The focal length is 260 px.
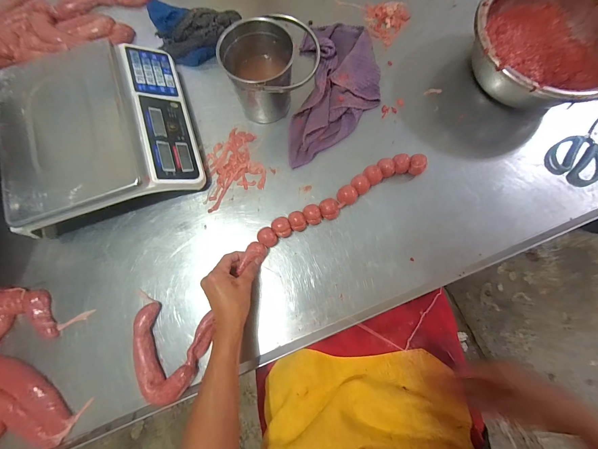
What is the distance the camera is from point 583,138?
21.42 inches

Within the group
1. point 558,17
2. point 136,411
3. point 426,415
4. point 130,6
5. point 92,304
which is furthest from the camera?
point 130,6

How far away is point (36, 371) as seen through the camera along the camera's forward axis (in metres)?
0.466

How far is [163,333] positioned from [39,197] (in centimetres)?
30.4

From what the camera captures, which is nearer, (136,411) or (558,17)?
(136,411)

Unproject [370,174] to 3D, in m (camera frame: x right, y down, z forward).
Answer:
(0.138, -0.096, 0.507)

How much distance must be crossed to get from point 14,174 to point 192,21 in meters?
0.454

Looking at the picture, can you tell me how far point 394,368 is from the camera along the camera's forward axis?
1.499 feet

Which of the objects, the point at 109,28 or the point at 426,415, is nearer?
the point at 426,415

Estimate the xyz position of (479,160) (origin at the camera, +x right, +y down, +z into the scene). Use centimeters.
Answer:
(37.3, -13.2, 54.6)

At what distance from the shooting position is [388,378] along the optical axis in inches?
17.76

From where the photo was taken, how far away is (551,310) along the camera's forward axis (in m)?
1.213

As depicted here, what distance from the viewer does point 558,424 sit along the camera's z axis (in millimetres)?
1175

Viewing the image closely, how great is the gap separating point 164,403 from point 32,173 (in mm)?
443

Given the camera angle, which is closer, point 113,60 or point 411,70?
point 113,60

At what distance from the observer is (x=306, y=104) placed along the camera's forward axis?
0.558 metres

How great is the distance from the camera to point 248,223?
52.0 cm

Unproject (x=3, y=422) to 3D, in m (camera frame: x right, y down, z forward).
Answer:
(-0.498, 0.333, 0.445)

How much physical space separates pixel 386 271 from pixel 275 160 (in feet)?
1.021

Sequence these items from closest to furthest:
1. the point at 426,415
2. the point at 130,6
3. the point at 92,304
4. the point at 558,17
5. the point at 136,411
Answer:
the point at 426,415
the point at 136,411
the point at 92,304
the point at 558,17
the point at 130,6

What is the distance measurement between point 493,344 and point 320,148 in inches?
51.45

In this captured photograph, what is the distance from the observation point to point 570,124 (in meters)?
0.591

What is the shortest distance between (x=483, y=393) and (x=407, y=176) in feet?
4.098
